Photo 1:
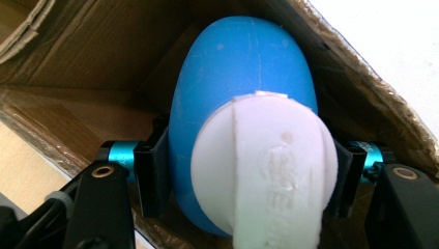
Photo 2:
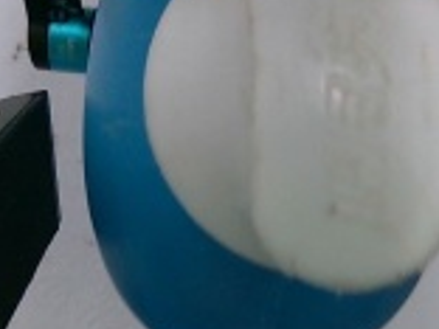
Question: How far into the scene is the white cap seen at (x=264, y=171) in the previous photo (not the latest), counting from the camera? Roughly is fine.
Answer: About 6 cm

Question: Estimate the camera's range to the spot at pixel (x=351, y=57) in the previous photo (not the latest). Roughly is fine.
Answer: About 7 cm

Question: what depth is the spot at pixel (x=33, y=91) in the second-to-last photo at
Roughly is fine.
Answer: About 9 cm

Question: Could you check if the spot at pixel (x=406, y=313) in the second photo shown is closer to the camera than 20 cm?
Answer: No

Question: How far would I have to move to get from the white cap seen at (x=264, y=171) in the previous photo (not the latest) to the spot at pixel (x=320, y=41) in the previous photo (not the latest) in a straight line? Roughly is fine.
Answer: About 5 cm

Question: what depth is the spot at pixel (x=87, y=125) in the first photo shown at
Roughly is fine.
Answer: About 11 cm

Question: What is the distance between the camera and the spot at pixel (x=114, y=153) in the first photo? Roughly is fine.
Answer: About 8 cm

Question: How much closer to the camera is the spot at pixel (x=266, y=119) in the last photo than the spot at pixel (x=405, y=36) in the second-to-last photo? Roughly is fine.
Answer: 15 cm

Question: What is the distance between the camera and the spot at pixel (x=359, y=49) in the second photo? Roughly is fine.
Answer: About 8 cm

